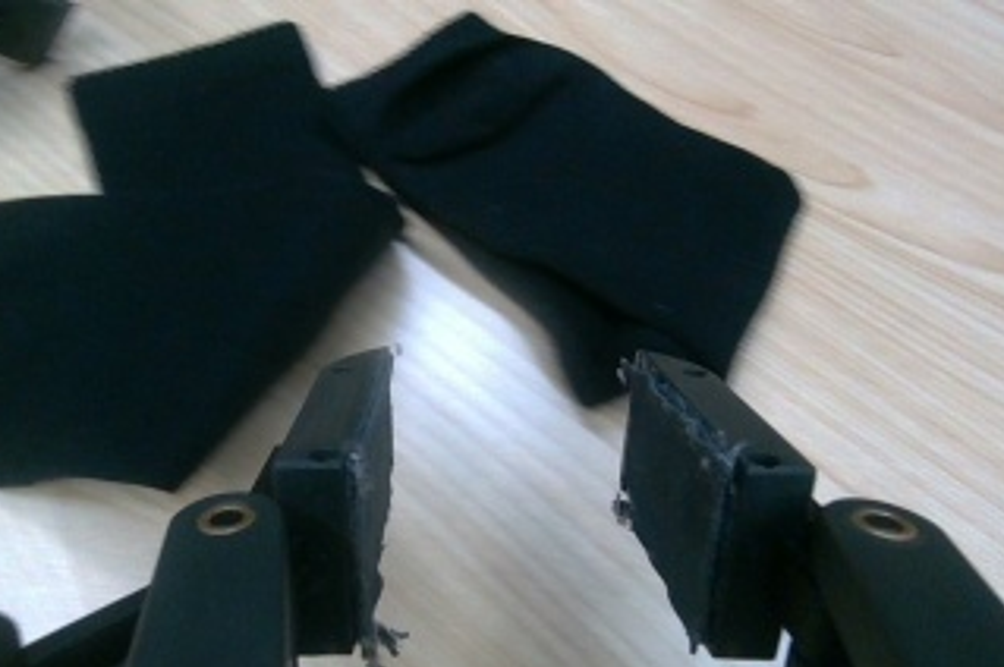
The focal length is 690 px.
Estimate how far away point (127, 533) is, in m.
0.155
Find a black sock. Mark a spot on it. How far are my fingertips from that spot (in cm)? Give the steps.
Where the fingertips would meet: at (496, 417), depth ~ 11.2 cm
Black sock: at (621, 218), depth ~ 18.6 cm
Ahead = object depth - fingertip depth = 18.6 - 11.2 = 7.4 cm
Right of the fingertips ~ 4.0 cm
Down from the fingertips ~ -5.0 cm
Total distance = sqrt(ahead**2 + right**2 + down**2) = sqrt(7.4**2 + 4.0**2 + (-5.0)**2) = 9.8 cm
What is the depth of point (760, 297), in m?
0.184
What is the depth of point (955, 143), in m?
0.220
